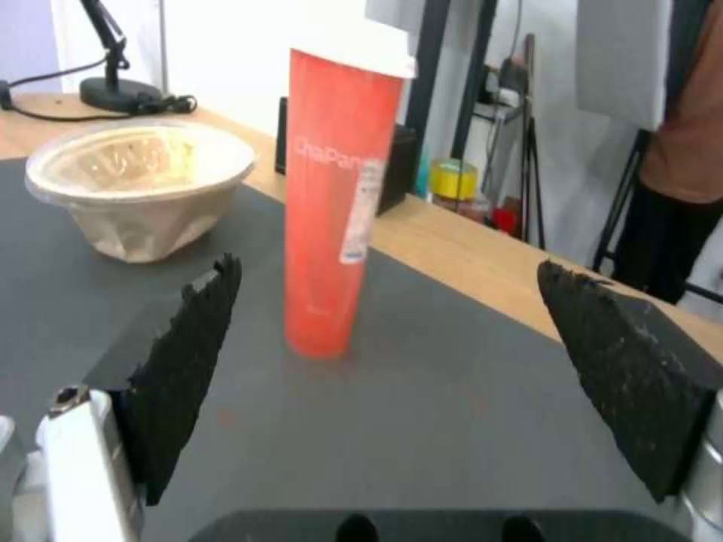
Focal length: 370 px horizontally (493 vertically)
the surface at (x=317, y=499) compared to the surface at (x=47, y=219), nearer: the surface at (x=317, y=499)
camera proximity the surface at (x=303, y=354) vs the surface at (x=345, y=182): the surface at (x=345, y=182)
the surface at (x=151, y=47) vs the surface at (x=658, y=391) farther: the surface at (x=151, y=47)
camera range to the surface at (x=41, y=383): 229 mm
distance between the surface at (x=303, y=354) and the surface at (x=41, y=383): 168 mm
